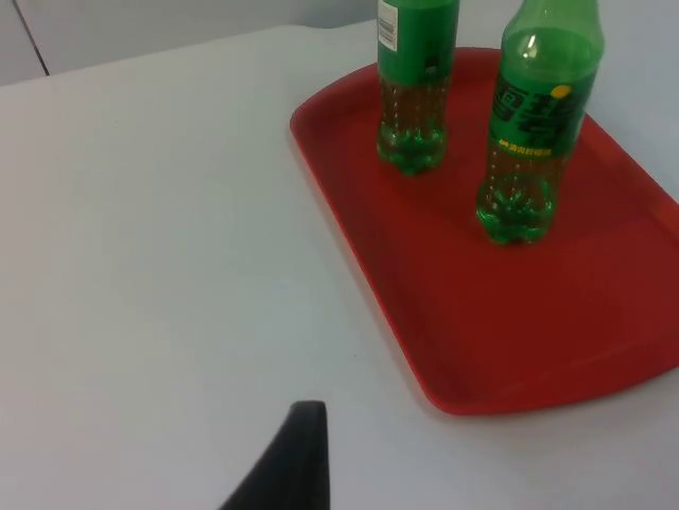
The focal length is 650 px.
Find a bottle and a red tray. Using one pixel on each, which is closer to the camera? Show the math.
Bottle: pixel (553, 39), depth ≈ 38.5 cm
Red tray: pixel (567, 319), depth ≈ 47.2 cm
Compare the depths: 38.5 < 47.2
Answer: bottle
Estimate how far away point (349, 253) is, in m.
0.52
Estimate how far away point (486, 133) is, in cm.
61.1
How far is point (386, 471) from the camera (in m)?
0.41
